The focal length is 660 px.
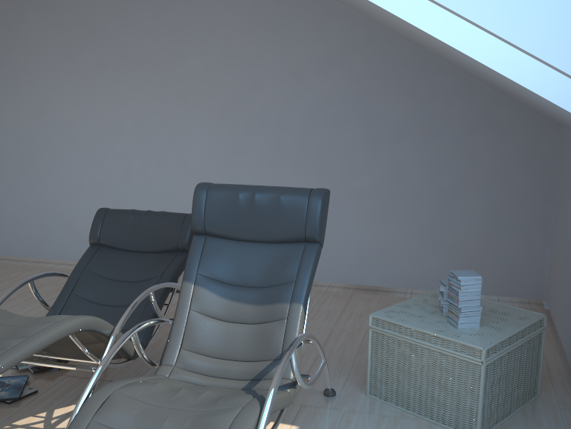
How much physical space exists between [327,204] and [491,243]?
101 inches

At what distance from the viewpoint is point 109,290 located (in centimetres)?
411

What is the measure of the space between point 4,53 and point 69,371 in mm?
3649

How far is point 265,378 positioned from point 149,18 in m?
3.99

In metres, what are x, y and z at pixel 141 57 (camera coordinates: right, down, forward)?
(-1.31, -1.43, 6.10)

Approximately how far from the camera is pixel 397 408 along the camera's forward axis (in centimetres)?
371

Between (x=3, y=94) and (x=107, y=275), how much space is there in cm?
324

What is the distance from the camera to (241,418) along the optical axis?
8.16ft

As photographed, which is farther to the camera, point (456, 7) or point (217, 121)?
point (217, 121)

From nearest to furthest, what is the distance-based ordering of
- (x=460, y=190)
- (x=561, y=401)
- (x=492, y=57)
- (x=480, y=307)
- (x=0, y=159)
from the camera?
1. (x=492, y=57)
2. (x=480, y=307)
3. (x=561, y=401)
4. (x=460, y=190)
5. (x=0, y=159)

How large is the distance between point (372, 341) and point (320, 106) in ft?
8.49

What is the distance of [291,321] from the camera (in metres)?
3.24

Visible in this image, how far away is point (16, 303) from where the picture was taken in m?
5.51

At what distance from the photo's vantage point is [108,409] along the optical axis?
8.49 ft

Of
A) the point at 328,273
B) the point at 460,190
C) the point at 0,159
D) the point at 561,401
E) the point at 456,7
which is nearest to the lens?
the point at 456,7

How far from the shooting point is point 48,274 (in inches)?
159

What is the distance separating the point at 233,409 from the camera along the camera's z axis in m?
2.57

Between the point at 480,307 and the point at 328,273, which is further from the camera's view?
the point at 328,273

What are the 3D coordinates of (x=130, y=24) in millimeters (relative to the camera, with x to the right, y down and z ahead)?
(-1405, -1717, 6072)

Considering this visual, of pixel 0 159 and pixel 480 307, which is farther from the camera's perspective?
pixel 0 159

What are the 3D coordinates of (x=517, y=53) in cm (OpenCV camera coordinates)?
(92, -64, 259)

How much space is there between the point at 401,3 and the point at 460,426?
2156 mm

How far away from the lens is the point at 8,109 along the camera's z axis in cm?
656
